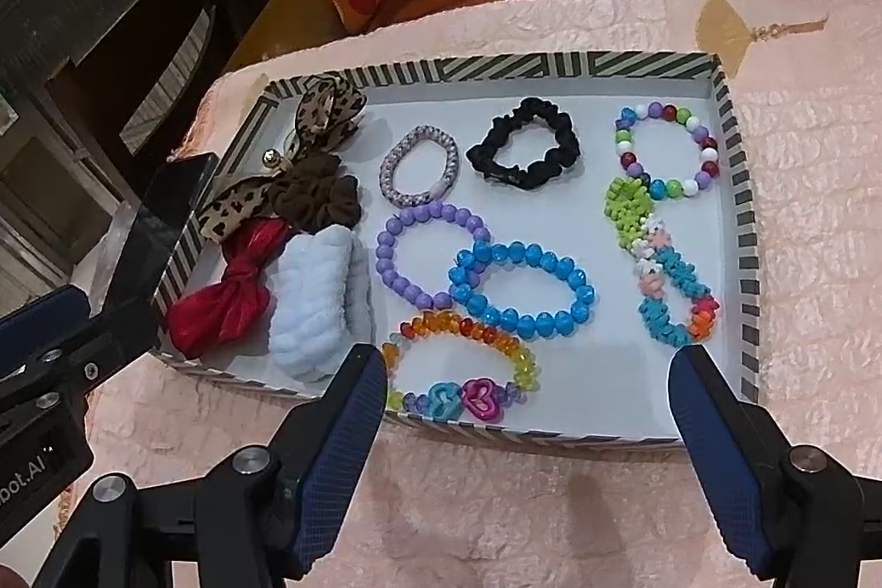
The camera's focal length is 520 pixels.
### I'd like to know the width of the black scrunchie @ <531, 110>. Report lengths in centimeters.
6.3 centimeters.

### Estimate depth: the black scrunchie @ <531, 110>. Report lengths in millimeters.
316 millimeters.

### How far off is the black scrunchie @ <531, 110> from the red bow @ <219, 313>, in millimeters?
222 millimeters.

